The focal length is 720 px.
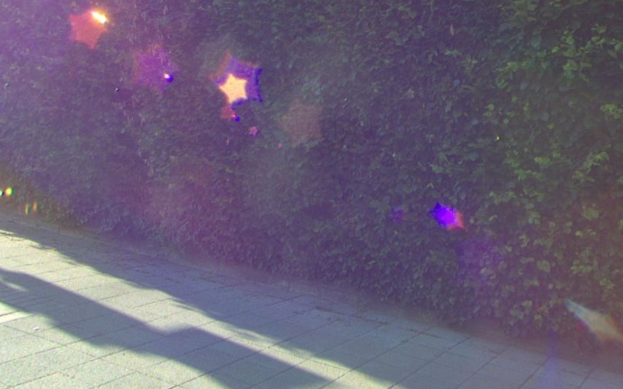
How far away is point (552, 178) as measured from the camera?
5.19 m

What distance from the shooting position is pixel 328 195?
616cm

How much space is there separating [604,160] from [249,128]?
2937 millimetres

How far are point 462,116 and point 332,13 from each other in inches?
54.1

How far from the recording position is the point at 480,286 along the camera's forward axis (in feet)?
18.1

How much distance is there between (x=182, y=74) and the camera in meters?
6.63

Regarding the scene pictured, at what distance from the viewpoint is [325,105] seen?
597 cm

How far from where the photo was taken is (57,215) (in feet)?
25.4

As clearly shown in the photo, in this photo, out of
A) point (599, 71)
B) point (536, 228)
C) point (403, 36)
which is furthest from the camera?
point (403, 36)

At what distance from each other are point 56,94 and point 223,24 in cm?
218

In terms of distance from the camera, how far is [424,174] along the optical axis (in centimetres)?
567

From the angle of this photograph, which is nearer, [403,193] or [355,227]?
[403,193]

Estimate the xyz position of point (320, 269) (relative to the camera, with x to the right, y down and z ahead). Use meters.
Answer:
(0.08, 0.63, 6.34)

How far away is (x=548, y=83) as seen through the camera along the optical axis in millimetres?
5088

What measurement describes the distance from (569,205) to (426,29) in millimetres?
1649

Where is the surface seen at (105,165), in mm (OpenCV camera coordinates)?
(-2124, -289, 7415)

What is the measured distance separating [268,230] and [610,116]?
299cm

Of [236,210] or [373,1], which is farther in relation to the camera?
[236,210]

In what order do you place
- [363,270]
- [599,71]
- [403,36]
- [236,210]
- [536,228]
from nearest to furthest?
[599,71] < [536,228] < [403,36] < [363,270] < [236,210]

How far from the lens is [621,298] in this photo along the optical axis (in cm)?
499

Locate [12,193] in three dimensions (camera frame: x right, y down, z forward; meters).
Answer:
(-3.41, -0.01, 8.24)

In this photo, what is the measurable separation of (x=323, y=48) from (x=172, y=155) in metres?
1.89

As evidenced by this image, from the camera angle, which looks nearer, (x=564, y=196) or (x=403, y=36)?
(x=564, y=196)
